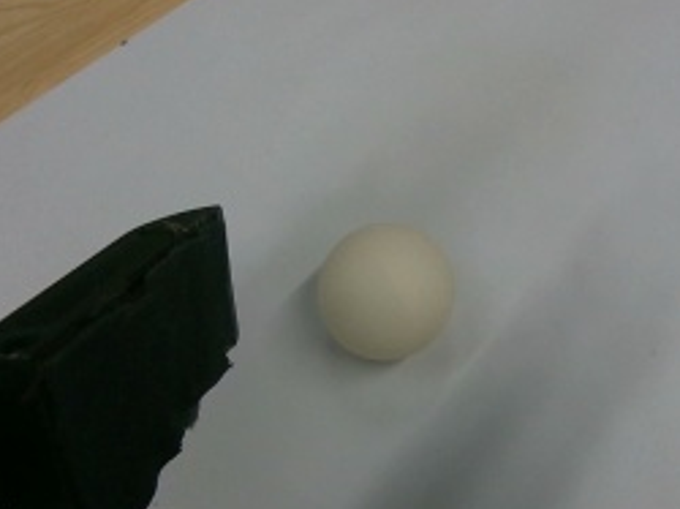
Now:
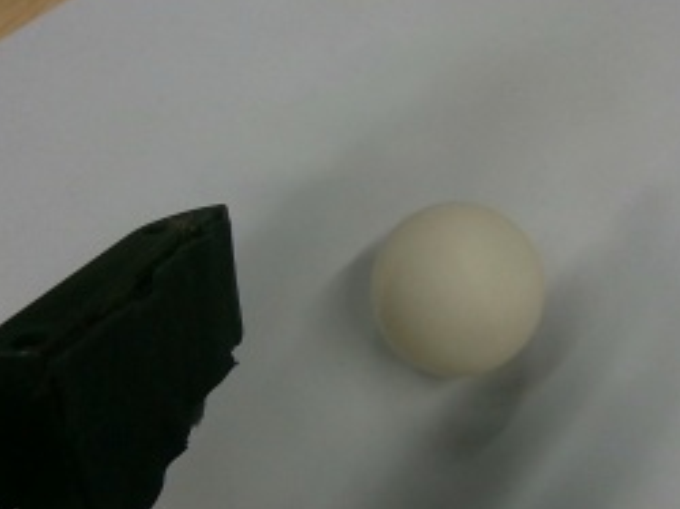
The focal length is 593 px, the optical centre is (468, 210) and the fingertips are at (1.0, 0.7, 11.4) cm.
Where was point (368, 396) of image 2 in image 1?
[325, 385]
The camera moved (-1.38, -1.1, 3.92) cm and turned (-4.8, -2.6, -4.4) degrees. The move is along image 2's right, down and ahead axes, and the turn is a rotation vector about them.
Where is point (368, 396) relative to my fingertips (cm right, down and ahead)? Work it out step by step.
Same point in image 1: (325, 385)
Lens distortion: small
With the camera's turn undone = (325, 385) rotated by (4.8, 2.6, 4.4) degrees = (345, 321)
Shift in y = 321 − 396 = -75 px
Pixels from centre = 321 − 210 = 111 px
Depth = (focal length × move down − pixels from centre × move ahead) / shift = (593 × (-1.1) − 111 × 3.92) / (-75) = (-652.3 − 435.12) / (-75) = -1087.42 / (-75) = 14.5 cm
Right of the camera = (x − centre x) × depth / focal length = (368 − 468) × 14.5 / 593 = -2.4 cm
Down from the camera = (y − centre y) × depth / focal length = (396 − 210) × 14.5 / 593 = 4.5 cm
From the fingertips = (right, down, depth) − fingertips = (-2.4, 4.5, 14.5) − (1.0, 0.7, 11.4) = (-3.4, 3.8, 3.1) cm
Would closing now pinch that exact spot? no
